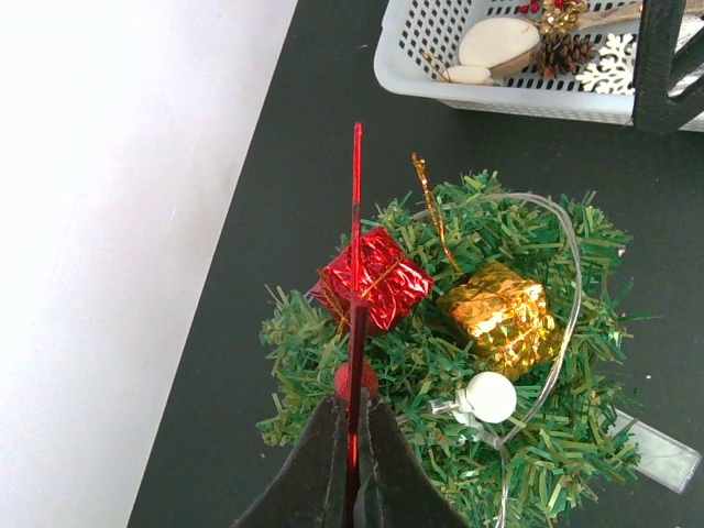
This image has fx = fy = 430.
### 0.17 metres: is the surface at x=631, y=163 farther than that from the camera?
yes

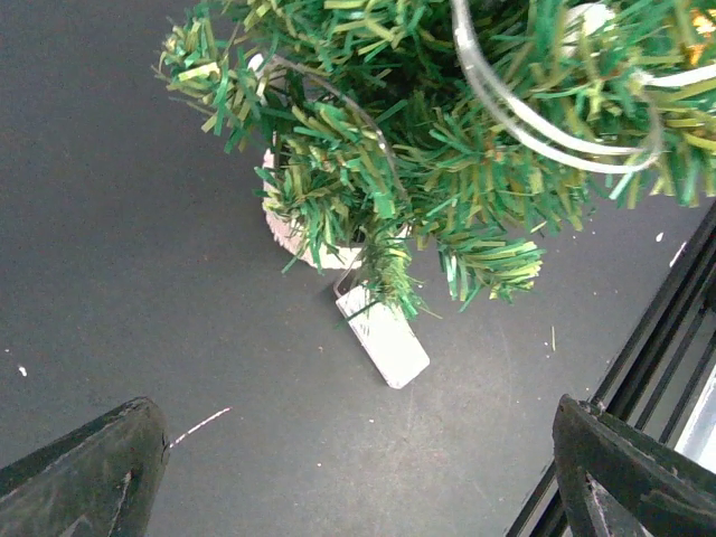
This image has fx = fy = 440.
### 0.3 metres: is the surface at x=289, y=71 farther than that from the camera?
no

